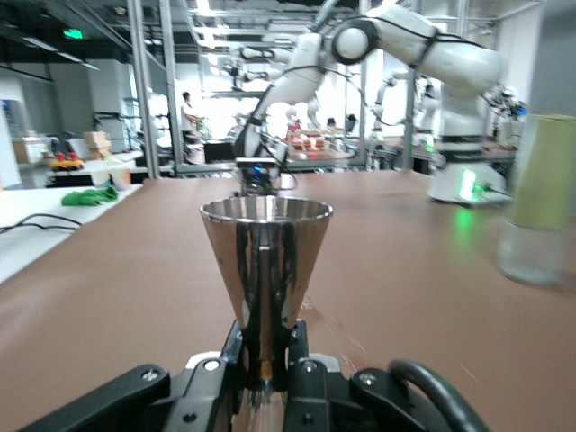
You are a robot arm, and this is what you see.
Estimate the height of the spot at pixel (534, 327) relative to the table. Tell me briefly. It's 0 millimetres up.
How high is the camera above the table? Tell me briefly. It's 232 millimetres up.
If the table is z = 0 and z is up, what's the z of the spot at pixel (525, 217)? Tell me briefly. It's 97 millimetres up.
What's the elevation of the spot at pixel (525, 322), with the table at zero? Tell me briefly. It's 0 millimetres up.
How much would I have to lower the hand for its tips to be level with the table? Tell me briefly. The tips are 128 millimetres up.
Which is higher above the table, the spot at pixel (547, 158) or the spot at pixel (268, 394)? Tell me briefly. The spot at pixel (547, 158) is higher.
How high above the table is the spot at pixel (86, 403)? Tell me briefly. Its height is 160 millimetres.
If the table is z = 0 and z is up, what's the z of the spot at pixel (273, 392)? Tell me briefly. It's 139 millimetres up.
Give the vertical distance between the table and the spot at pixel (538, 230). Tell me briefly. Its height is 80 millimetres.
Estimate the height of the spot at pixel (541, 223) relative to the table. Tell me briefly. It's 90 millimetres up.
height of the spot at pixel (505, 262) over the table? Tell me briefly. Its height is 21 millimetres.
